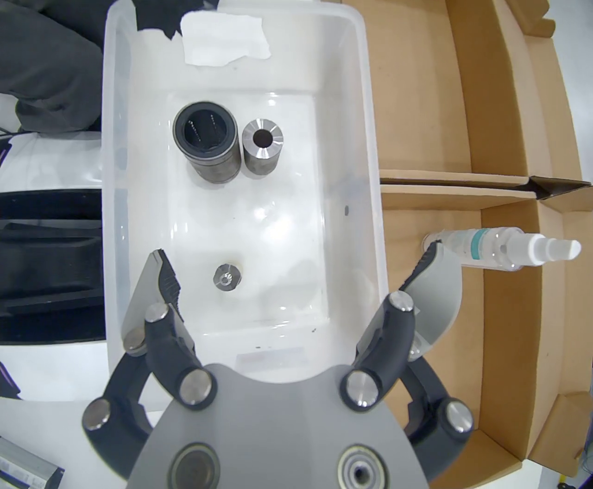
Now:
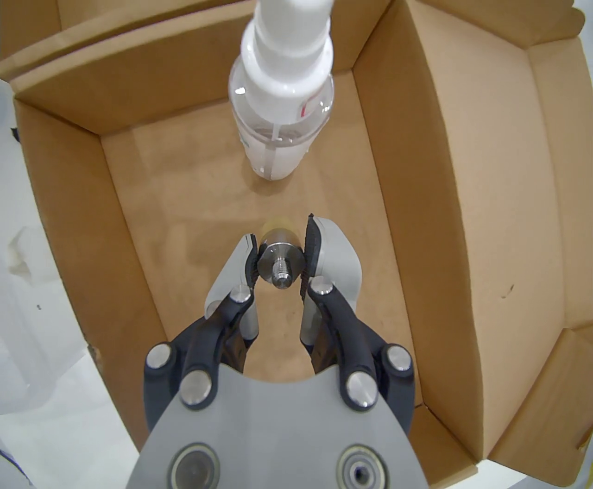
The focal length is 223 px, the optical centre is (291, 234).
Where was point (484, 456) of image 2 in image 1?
[526, 457]
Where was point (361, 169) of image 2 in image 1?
[474, 267]
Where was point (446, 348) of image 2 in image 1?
[510, 386]
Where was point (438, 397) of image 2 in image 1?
[494, 422]
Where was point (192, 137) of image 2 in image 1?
[393, 225]
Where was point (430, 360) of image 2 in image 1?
[494, 396]
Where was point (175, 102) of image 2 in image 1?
[397, 206]
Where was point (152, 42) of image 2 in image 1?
[437, 194]
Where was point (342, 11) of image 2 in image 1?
[507, 199]
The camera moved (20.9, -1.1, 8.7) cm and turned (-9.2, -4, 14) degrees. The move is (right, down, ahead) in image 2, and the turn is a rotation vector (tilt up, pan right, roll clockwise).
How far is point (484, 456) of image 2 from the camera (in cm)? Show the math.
Same point in image 1: (526, 457)
Lens distortion: too large to triangulate
Depth ~ 14.2 cm
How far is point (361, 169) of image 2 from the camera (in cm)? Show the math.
Same point in image 1: (474, 267)
Lens distortion: too large to triangulate
Depth ~ 18.2 cm
